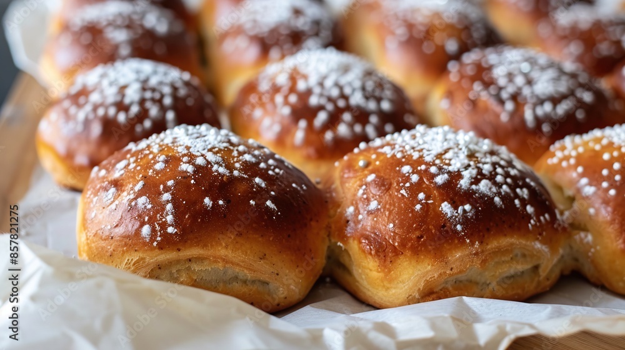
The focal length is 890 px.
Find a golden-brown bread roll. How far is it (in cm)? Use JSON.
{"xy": [206, 216], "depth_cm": 28.1}
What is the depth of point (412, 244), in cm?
28.6
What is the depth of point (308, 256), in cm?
29.6
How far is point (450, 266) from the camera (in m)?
0.287
